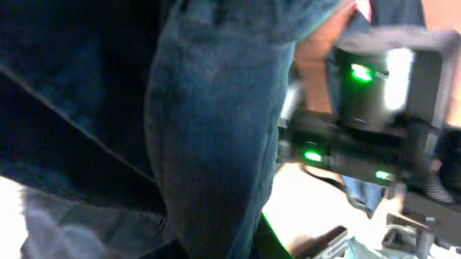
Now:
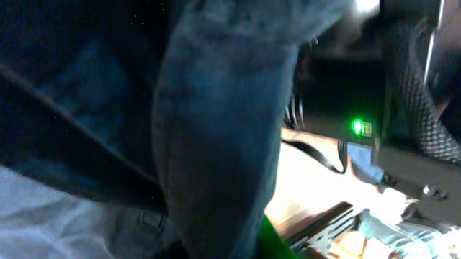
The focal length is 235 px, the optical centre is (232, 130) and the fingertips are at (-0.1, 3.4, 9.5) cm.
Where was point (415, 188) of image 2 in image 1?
[422, 217]
